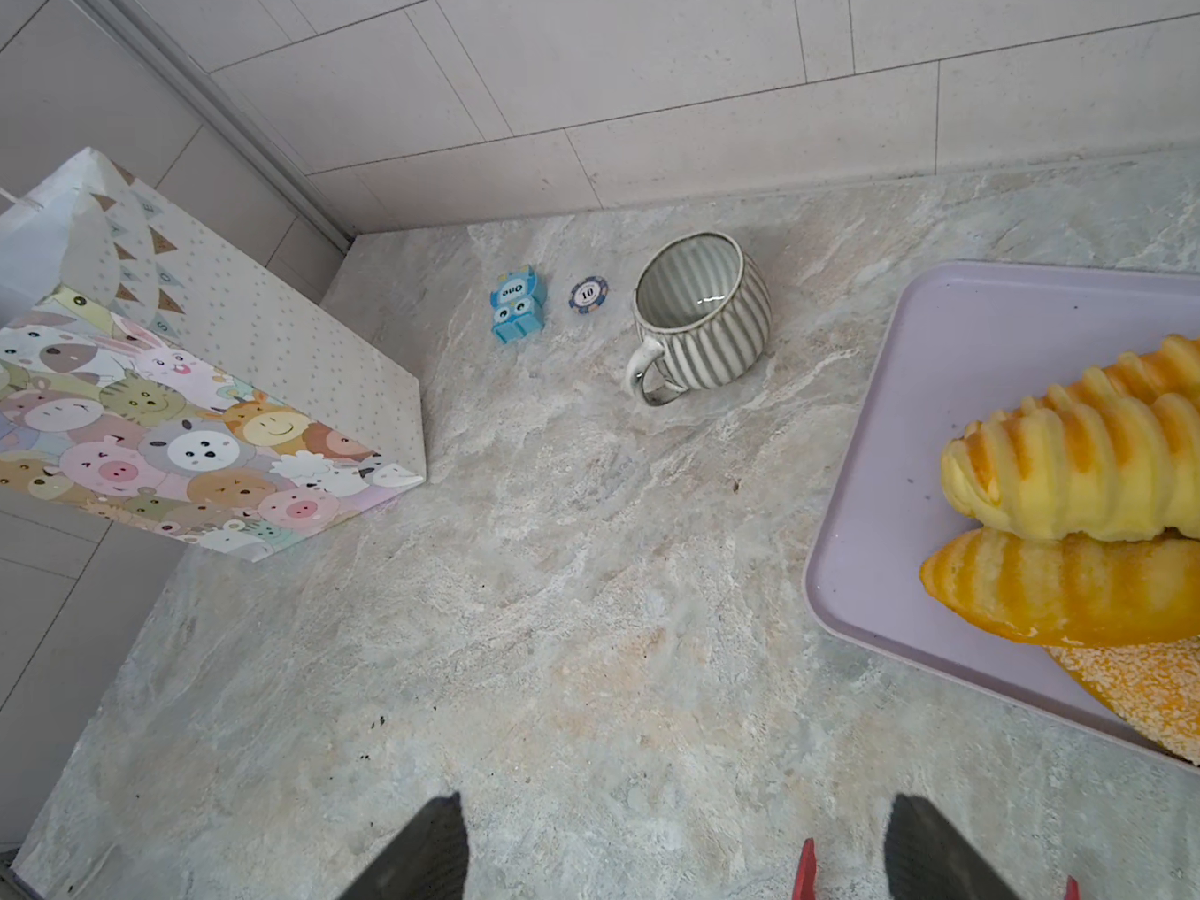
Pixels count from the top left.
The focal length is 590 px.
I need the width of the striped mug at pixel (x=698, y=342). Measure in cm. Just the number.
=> 9.8
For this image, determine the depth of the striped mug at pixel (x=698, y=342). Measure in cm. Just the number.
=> 41.2
